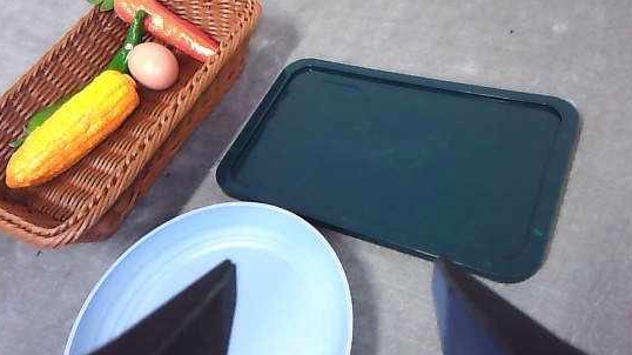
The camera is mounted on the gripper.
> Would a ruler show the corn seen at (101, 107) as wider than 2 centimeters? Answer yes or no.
yes
